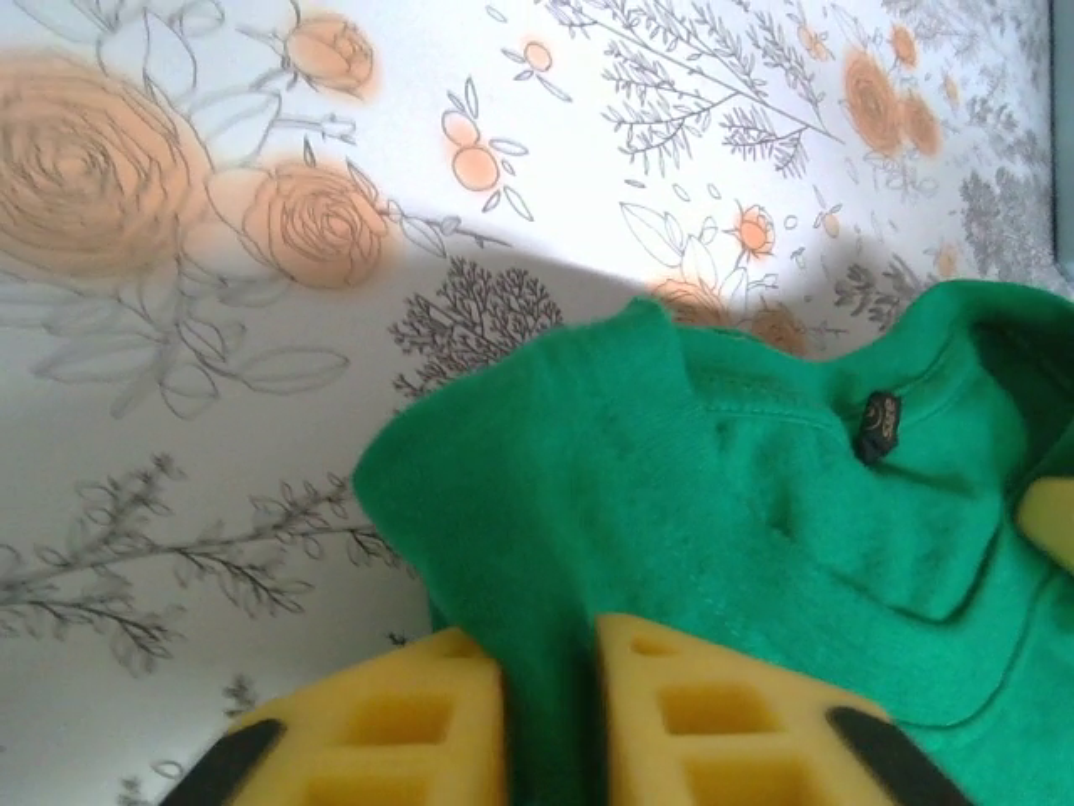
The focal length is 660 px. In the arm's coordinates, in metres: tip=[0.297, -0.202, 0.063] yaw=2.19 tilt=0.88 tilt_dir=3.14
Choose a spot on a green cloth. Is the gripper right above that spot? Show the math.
Green cloth: at (662, 471)
Spot straight below the gripper: (418, 618)
Error right in the picture ~ 0.022 m
Error up in the picture ~ 0.026 m
Picture right, in the arm's axes = (cos(yaw), sin(yaw)) = (cos(2.19), sin(2.19)) = (-0.580, 0.814)
Picture up, in the arm's axes = (-sin(yaw), cos(yaw)) = (-0.814, -0.580)
Move = error right * picture right + error up * picture up = 0.022 * (-0.580, 0.814) + 0.026 * (-0.814, -0.580) = (-0.034, 0.003) m
Goal = tip + move = (0.297, -0.202) + (-0.034, 0.003) = (0.263, -0.199) m
Distance to move = sqrt((-0.034)**2 + 0.003**2) = 0.034 m
Lined up (within 0.02 m)? 0.034 >= 0.02, so no
